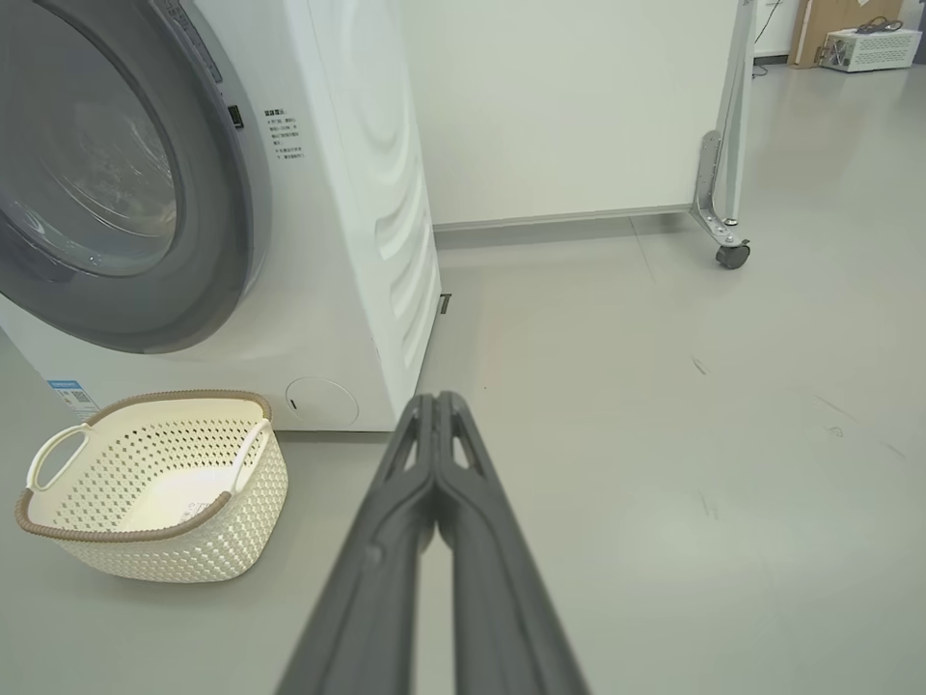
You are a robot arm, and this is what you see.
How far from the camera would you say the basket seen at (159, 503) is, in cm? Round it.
About 70cm from the camera.
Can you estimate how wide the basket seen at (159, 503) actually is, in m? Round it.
About 0.31m across.
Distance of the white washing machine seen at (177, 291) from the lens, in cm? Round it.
About 55cm.
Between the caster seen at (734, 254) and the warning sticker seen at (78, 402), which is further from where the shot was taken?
The caster, I'd say.
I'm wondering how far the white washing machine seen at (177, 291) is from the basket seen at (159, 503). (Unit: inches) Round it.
Close to 14in.
